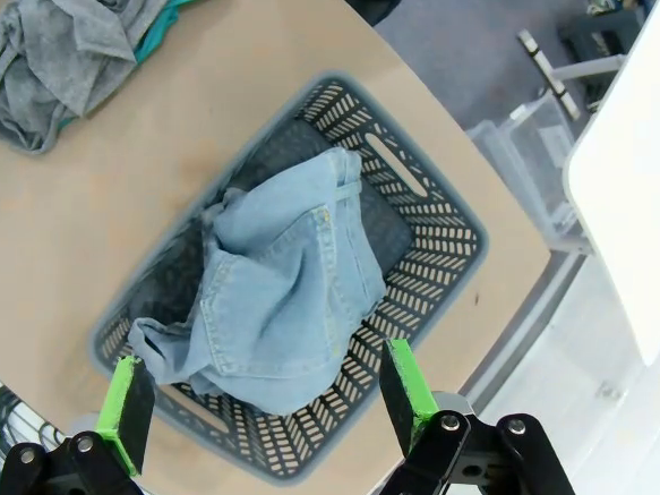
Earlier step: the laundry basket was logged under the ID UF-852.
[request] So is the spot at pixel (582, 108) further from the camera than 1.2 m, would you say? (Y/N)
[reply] Y
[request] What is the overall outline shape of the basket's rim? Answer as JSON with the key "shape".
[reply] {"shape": "rounded rectangle"}
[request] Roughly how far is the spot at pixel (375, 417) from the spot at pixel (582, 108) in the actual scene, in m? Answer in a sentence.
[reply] distance from the spot at pixel (375, 417) to the spot at pixel (582, 108) is roughly 1.879 m
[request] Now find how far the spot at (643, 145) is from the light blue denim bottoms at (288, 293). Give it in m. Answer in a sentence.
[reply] The estimated distance from the spot at (643, 145) to the light blue denim bottoms at (288, 293) is 0.771 m.
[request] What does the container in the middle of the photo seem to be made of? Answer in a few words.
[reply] Grey plastic
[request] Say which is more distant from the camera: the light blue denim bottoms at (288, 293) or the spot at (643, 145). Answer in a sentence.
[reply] In terms of distance to the camera, between the light blue denim bottoms at (288, 293) and the spot at (643, 145) the larger belongs to the spot at (643, 145).
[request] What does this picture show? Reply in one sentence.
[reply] A two-fingered gripper with bright green on its fingers is above a grey slotted basket holding a light blue denim garment on a tan surface, with more crumpled cloth in the top left corner.
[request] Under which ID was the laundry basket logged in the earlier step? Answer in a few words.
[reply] UF-852
